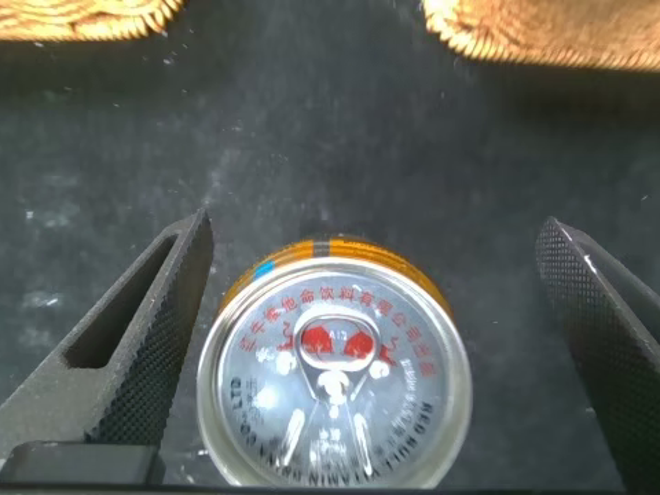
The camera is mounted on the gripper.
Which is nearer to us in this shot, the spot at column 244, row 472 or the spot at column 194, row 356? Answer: the spot at column 244, row 472
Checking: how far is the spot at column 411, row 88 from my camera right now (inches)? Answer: 7.0 inches
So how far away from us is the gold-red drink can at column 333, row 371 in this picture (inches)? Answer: 3.7 inches
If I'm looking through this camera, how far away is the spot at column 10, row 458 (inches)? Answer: 2.5 inches
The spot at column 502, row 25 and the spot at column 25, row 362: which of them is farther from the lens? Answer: the spot at column 25, row 362
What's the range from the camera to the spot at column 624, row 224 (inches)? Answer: 7.0 inches
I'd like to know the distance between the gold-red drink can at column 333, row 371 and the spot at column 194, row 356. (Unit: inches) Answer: 4.4 inches
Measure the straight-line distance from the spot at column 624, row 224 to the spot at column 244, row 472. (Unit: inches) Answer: 6.8 inches
